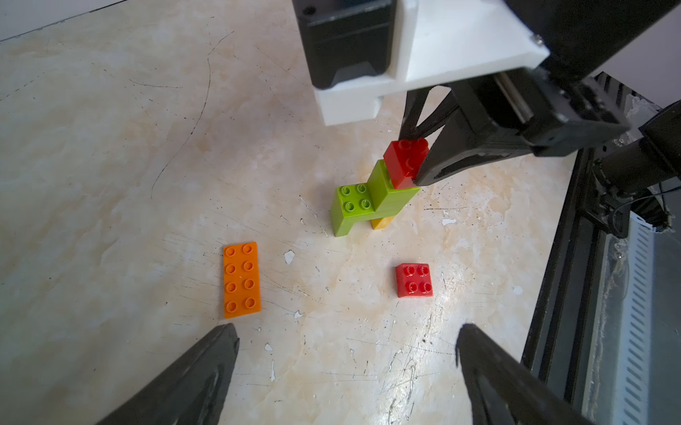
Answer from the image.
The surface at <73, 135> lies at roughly 26.7 cm from the camera.
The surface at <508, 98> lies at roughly 10.5 cm from the camera.
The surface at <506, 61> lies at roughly 9.2 cm from the camera.
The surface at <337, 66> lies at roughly 8.0 cm from the camera.
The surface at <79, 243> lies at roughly 23.1 cm from the camera.
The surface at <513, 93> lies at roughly 10.2 cm from the camera.
